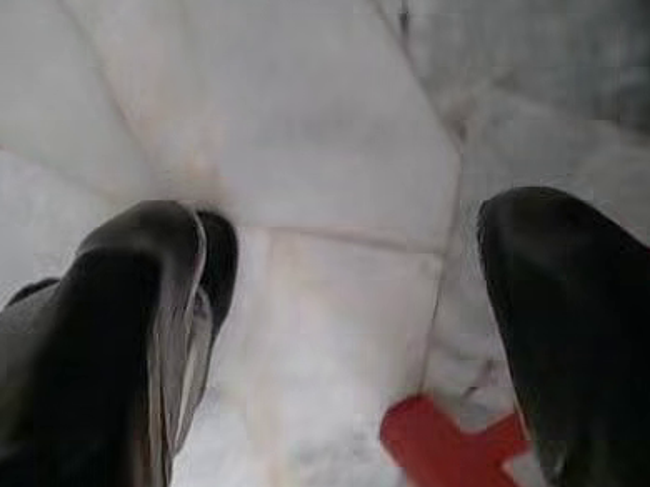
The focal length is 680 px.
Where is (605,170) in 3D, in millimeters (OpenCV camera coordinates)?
(268, -71, 680)

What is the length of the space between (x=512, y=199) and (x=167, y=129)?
0.551 m

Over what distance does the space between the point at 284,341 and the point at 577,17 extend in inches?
16.28

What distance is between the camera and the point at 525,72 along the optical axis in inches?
25.62

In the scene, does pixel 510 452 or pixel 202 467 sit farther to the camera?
pixel 202 467

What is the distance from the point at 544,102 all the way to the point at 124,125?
0.397m

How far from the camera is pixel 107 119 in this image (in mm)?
606

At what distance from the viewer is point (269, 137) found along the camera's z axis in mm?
628

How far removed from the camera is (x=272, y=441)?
0.681 m

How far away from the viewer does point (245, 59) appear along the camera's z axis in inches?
24.14

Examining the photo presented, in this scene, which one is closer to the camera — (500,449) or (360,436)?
(500,449)

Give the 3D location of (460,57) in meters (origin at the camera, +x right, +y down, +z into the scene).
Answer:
(0.126, -0.175, 0.640)

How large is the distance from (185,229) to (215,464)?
631 millimetres

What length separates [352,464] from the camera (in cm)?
69.5

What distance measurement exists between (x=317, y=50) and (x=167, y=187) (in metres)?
0.190

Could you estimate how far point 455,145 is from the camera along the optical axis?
0.653m

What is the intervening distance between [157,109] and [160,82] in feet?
0.082

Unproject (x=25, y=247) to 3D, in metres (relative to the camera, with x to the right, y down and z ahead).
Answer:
(-0.285, 0.005, 0.617)

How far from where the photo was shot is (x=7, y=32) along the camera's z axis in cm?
58.0

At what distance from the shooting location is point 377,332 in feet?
2.211
